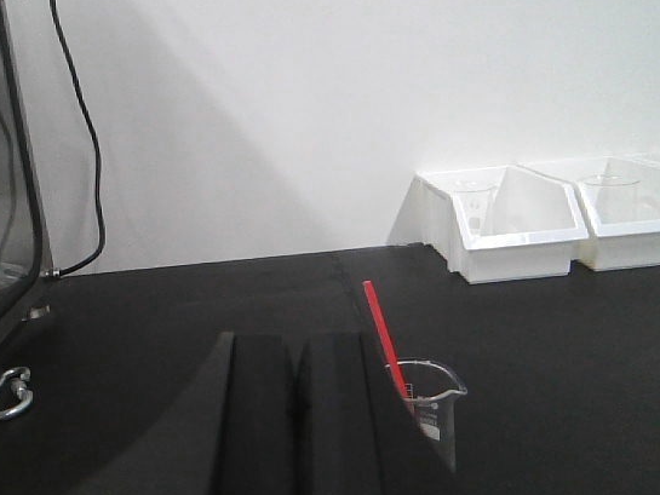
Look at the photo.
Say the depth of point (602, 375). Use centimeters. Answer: 54.5 centimetres
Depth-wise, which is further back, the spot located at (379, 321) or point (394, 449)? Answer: the spot located at (379, 321)
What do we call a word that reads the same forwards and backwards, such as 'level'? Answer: A word that reads the same in both directions is called a palindrome.
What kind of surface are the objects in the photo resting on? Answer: They are resting on a flat, dark tabletop.
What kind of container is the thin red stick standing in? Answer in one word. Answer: Beaker
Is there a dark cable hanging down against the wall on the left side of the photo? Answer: Yes, there is.
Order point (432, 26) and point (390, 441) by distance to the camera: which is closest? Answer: point (390, 441)
